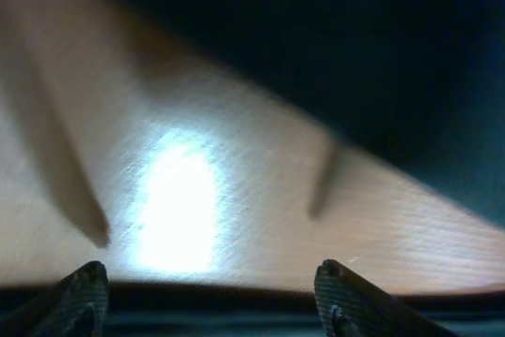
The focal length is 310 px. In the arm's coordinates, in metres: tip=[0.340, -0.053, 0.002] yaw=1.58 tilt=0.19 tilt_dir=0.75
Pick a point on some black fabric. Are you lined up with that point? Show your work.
Black fabric: pixel (392, 66)
Where the gripper would land: (205, 242)
Gap right in the image ≈ 0.048 m
Gap up in the image ≈ 0.061 m
Image right, in the arm's axes = (cos(yaw), sin(yaw)) = (cos(1.58), sin(1.58)) = (-0.009, 1.000)
Image up, in the arm's axes = (-sin(yaw), cos(yaw)) = (-1.000, -0.009)
Move = gap right · image right + gap up · image up = 0.048 · (-0.009, 1.000) + 0.061 · (-1.000, -0.009) = (-0.061, 0.047) m
Target = tip + move = (0.340, -0.053) + (-0.061, 0.047) = (0.279, -0.006) m
Length of the move = √((-0.061)² + 0.047²) = 0.077 m
Lined up (within 0.02 m)? 0.077 ≥ 0.02, so no
